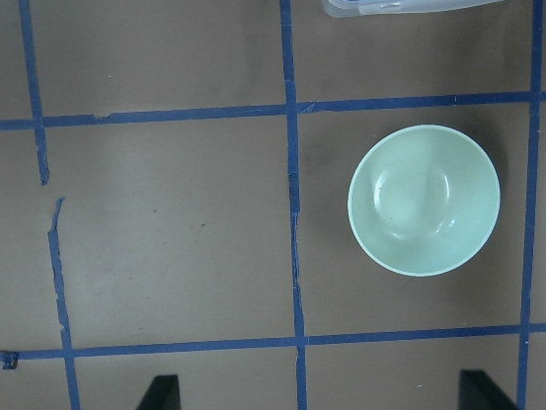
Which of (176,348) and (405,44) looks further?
(176,348)

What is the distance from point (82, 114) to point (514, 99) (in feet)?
1.374

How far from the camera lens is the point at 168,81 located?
0.444m

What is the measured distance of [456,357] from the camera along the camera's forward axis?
19.02 inches

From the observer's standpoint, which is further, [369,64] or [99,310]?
[99,310]

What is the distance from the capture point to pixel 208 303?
47.7 centimetres

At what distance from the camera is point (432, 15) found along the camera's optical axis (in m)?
0.432

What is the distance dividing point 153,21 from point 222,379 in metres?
0.368

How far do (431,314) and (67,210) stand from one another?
0.388 m

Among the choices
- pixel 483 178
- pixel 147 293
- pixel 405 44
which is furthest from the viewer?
pixel 147 293

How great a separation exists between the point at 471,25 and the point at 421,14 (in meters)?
0.049

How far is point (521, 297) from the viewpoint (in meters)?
0.473

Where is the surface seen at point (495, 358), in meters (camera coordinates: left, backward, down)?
(-0.238, -0.483, 0.164)

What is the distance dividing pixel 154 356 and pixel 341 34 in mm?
377

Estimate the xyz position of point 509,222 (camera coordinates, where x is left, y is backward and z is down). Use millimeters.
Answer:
(-241, -461, 18)

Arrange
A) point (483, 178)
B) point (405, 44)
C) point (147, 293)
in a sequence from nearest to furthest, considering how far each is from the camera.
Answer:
point (483, 178)
point (405, 44)
point (147, 293)

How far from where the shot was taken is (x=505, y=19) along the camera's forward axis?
0.432m

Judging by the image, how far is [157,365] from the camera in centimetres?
48.8

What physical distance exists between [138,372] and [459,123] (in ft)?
1.374

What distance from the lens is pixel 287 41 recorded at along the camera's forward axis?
0.437 m

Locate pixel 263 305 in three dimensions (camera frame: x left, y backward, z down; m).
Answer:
(0.010, -0.477, 0.105)

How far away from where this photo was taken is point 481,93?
0.443m

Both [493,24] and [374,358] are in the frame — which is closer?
[493,24]
